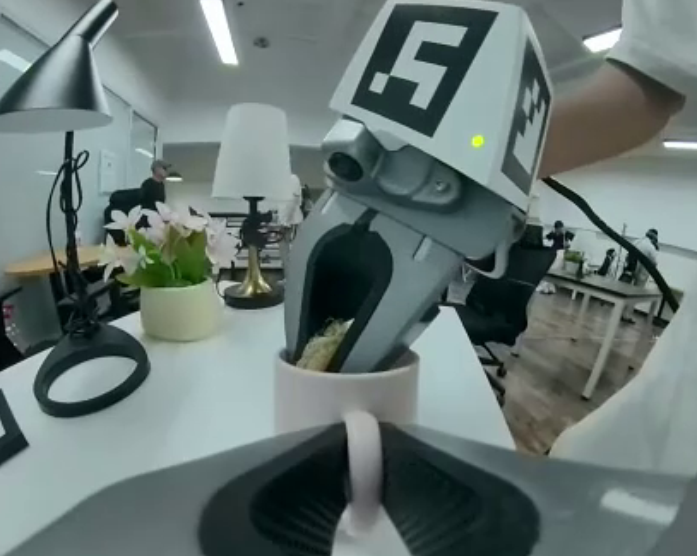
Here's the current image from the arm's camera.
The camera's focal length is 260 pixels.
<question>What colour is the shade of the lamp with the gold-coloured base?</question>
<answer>White</answer>
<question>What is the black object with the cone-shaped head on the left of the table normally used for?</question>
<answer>Lighting up a desk</answer>
<question>distance camera the spot @ (x=319, y=346)</question>
<answer>About 5.2 inches</answer>
<question>Tell which is farther away: the pale pink cup @ (x=345, y=390) or the spot at (x=148, y=260).</question>
<answer>The spot at (x=148, y=260)</answer>
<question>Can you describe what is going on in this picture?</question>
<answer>In an office-like room, a grey gripper with a marker-covered box on top reaches into a pale pink mug held by another gripper, with lamps and a pot of flowers on the white table behind.</answer>
<question>How far away does the spot at (x=386, y=447) sit from the point where this was shot?</question>
<answer>About 3.5 inches</answer>
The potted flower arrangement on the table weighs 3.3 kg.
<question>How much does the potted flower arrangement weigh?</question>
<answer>The potted flower arrangement weighs 3.3 kg.</answer>
<question>Let me know whether the spot at (x=523, y=305) is farther from the camera than 82 inches. Return a boolean.</question>
<answer>False</answer>
